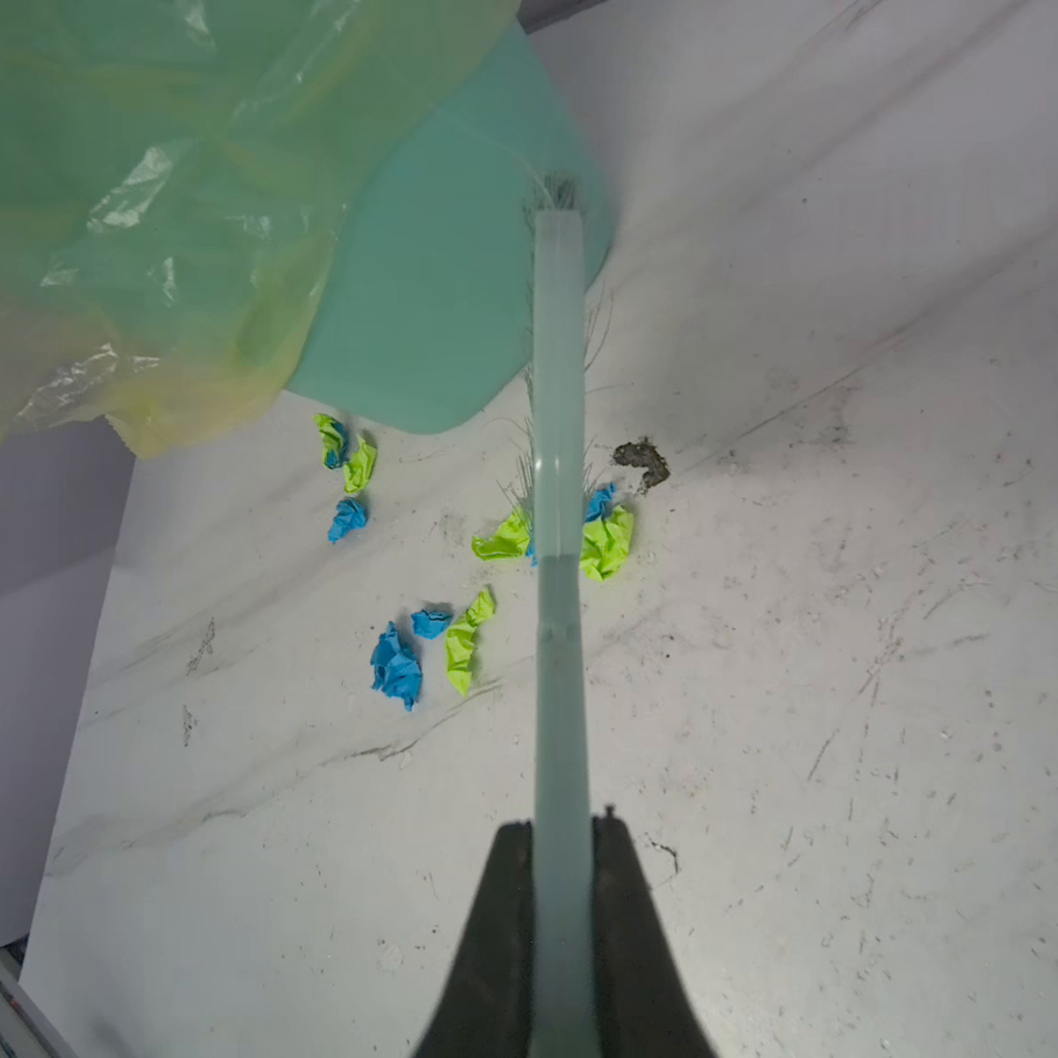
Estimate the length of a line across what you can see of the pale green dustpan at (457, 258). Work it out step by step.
Physical size: about 16.7 cm
Endpoints: (340, 410), (568, 117)
Apparent size = sqrt((568 - 340)^2 + (410 - 117)^2) = 371 px
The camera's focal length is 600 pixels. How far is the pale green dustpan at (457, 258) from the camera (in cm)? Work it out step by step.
Distance = focal length * physical size / apparent size = 600 * 16.7 / 371 = 27.0 cm
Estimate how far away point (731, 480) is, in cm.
27.2
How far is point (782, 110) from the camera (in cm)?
29.1
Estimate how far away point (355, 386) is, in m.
0.283
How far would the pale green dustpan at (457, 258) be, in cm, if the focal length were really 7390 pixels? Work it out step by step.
Distance = focal length * physical size / apparent size = 7390 * 16.7 / 371 = 332.6 cm
